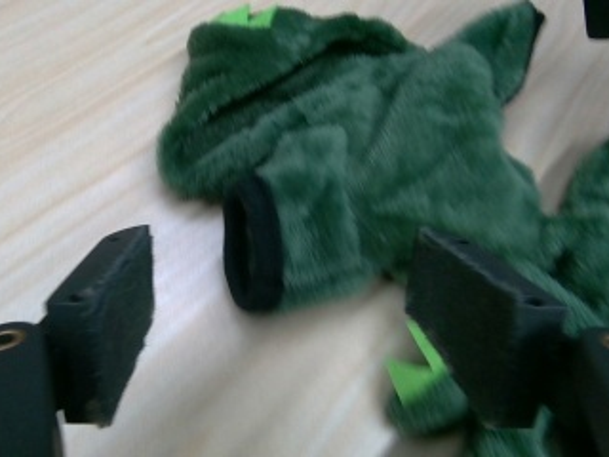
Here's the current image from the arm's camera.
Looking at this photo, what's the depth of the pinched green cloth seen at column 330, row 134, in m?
0.161

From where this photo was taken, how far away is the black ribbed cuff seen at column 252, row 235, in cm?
14.7

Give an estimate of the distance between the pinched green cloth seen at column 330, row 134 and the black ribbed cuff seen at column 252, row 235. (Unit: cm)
5.1

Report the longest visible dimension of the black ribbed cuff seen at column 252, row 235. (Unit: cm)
5.1

